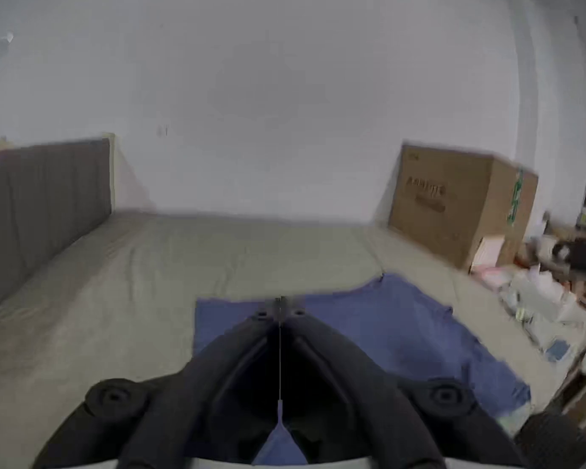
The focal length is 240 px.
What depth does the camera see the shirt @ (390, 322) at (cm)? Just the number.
55.0
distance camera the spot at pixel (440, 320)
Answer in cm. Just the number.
55.8
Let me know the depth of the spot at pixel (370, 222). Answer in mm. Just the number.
1348
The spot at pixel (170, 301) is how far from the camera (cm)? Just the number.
50.8
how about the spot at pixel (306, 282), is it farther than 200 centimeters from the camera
nope
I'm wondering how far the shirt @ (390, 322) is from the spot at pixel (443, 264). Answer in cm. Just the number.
53.3
